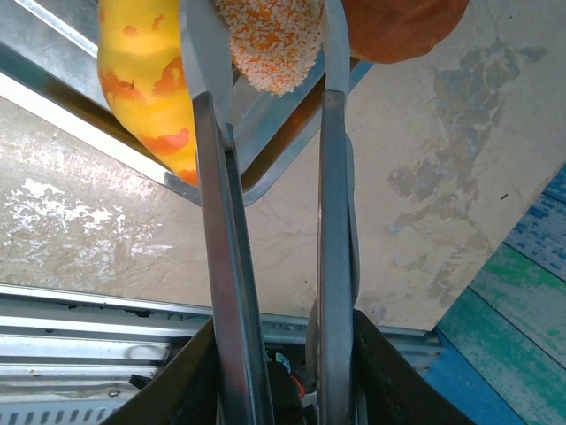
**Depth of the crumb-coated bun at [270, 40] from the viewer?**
5.6 in

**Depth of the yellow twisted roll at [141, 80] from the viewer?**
6.4 in

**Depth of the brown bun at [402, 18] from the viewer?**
6.9 in

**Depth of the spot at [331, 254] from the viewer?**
3.2 in

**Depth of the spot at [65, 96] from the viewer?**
7.3 in

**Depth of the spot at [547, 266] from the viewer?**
16.9 in

